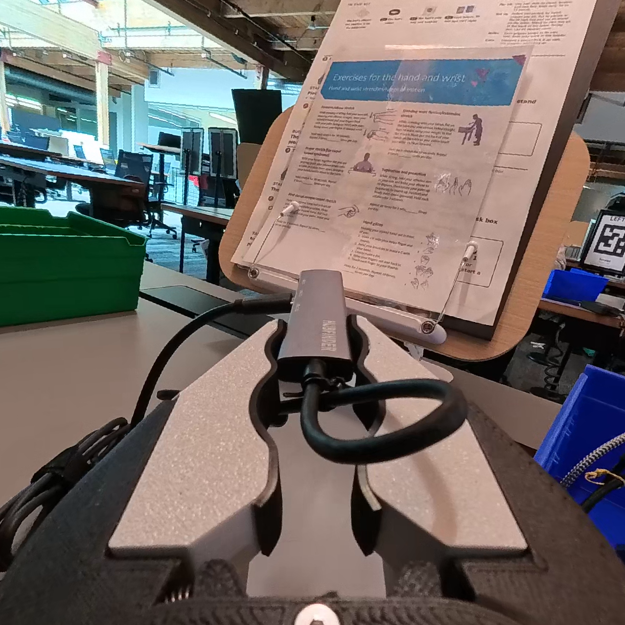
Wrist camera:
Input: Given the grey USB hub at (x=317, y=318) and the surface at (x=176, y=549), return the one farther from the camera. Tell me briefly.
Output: That's the grey USB hub at (x=317, y=318).
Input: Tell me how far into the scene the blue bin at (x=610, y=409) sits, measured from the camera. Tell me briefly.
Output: Close to 30.7 centimeters.
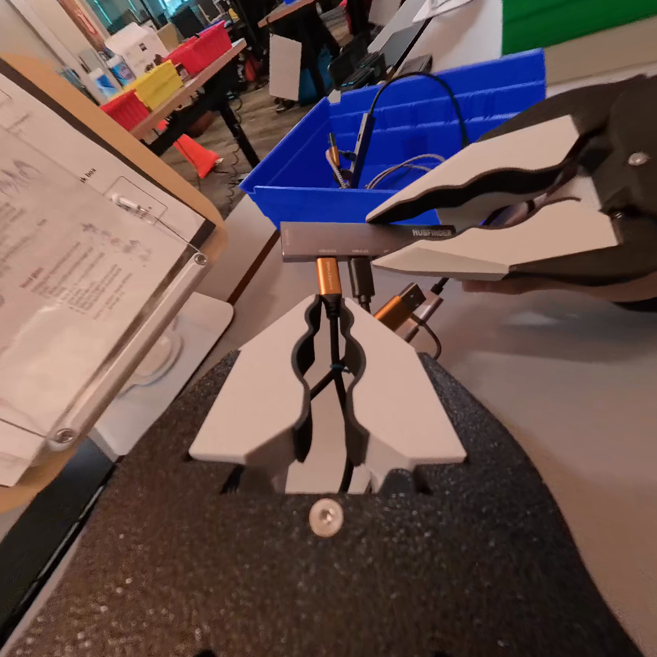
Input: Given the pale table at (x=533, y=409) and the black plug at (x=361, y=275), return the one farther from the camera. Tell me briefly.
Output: That's the pale table.
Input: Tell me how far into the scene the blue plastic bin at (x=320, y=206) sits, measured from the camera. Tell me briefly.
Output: Close to 30.7 centimeters.
